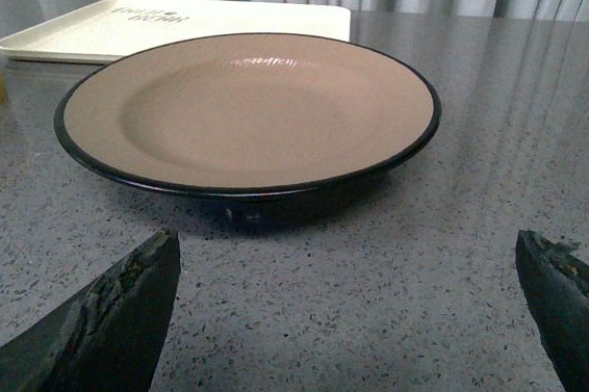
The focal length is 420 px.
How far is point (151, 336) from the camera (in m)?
0.09
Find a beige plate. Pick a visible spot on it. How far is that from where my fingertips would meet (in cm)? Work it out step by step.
Where the fingertips would meet: pixel (337, 241), depth: about 10.0 cm
Beige plate: pixel (244, 116), depth: about 29.1 cm
Forward = object depth - fingertip depth = 29.1 - 10.0 = 19.1 cm
Right of the fingertips: about -5.1 cm
Down from the fingertips: about -4.5 cm
Total distance = sqrt(forward^2 + right^2 + down^2) = sqrt(19.1^2 + (-5.1)^2 + (-4.5)^2) = 20.3 cm
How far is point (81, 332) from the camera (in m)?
0.07
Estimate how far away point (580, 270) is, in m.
0.08
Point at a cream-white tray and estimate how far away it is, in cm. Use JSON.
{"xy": [113, 28], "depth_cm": 55.6}
